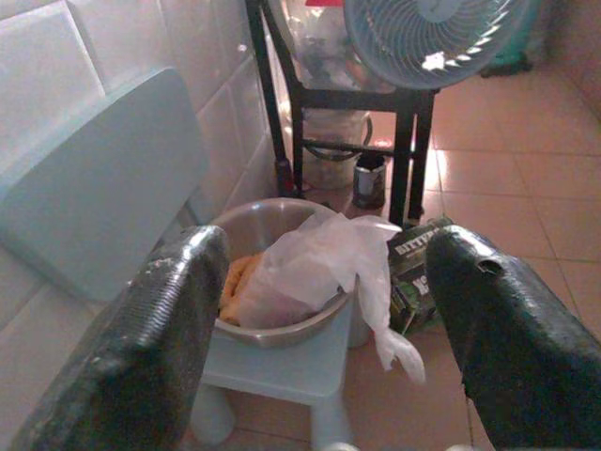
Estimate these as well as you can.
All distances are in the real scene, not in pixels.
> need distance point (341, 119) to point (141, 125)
~64.1 centimeters
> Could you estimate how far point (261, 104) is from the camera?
~97.1 centimeters
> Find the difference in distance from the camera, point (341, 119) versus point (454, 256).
~96.5 centimeters
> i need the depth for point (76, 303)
~48.2 centimeters
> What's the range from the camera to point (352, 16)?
~53.5 centimeters
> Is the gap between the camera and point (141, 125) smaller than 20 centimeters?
Nope
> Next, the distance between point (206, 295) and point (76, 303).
~48.6 centimeters
